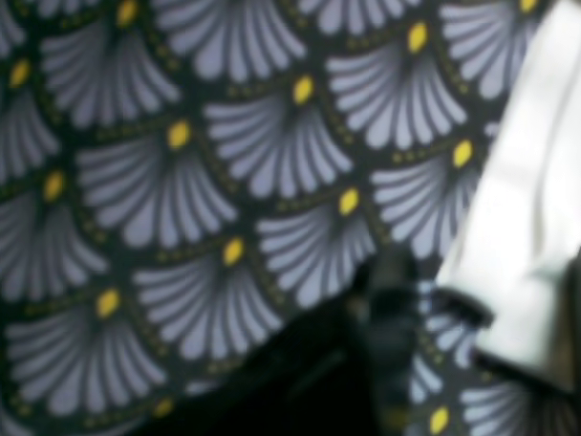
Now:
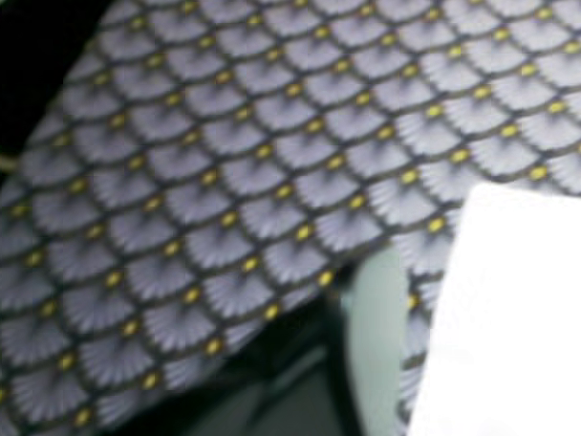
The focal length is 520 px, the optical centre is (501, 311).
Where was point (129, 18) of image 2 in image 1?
out of view
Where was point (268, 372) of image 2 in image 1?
on the gripper
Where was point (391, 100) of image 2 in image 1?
out of view
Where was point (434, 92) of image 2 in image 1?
out of view
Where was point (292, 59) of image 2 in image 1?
out of view
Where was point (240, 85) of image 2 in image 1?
out of view
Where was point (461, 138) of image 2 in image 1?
out of view
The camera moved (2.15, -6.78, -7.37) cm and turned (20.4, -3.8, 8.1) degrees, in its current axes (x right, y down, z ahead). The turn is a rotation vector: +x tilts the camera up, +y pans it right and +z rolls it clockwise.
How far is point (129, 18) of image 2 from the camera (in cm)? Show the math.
Match in image 1: out of view, so can't triangulate
Estimated depth ≈ 29.8 cm
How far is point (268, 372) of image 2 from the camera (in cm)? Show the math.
Match in image 1: it moves with the camera, so can't triangulate
Estimated depth ≈ 7.4 cm
